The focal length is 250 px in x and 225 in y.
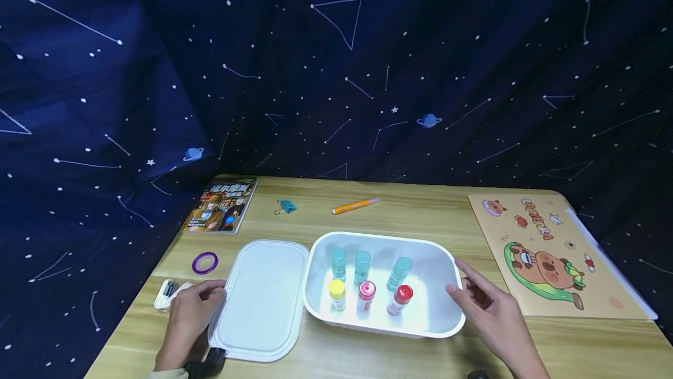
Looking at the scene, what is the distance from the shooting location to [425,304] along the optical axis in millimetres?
480

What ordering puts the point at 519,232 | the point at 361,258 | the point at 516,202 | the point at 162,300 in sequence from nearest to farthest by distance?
the point at 361,258 < the point at 162,300 < the point at 519,232 < the point at 516,202

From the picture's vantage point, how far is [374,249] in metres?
0.486

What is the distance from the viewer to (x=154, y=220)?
1.683ft

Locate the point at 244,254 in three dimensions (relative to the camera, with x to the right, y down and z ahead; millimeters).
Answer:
(-195, 157, 542)

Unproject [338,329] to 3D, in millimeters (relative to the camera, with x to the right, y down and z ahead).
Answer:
(10, 288, 459)

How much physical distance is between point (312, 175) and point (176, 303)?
45.3cm

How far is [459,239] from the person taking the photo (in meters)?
0.577

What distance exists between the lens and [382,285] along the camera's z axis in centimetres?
51.2

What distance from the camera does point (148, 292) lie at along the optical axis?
0.511 metres

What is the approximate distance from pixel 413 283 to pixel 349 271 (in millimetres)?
137

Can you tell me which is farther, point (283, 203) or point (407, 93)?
point (283, 203)

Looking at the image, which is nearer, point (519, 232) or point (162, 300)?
point (162, 300)

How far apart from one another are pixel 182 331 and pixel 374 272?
0.355 metres

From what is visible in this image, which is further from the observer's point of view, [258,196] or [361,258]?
[258,196]

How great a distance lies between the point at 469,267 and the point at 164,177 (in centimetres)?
67.1

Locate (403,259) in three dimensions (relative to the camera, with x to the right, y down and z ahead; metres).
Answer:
(0.119, 0.129, 0.417)

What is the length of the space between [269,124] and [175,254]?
15.70 inches

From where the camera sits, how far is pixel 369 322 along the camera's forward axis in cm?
45.6

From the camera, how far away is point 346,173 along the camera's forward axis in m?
0.692

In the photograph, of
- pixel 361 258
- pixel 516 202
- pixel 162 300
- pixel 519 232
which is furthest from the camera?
pixel 516 202

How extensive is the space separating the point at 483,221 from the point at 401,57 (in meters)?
0.467

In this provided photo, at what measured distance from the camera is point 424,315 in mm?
466
